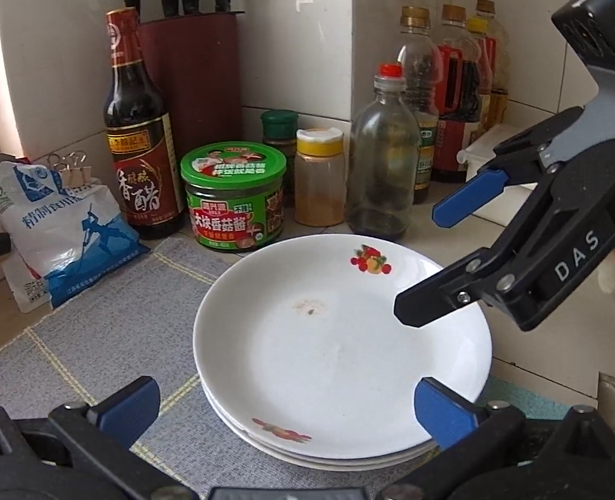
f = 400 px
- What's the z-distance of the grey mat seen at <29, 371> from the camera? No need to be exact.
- Roughly 24 centimeters
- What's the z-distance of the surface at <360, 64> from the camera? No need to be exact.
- Roughly 38 centimeters
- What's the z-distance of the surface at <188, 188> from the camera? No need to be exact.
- Roughly 36 centimeters
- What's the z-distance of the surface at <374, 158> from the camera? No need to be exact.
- Roughly 35 centimeters
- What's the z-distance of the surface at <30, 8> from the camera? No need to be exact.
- Roughly 28 centimeters
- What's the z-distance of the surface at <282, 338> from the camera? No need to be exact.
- Roughly 27 centimeters
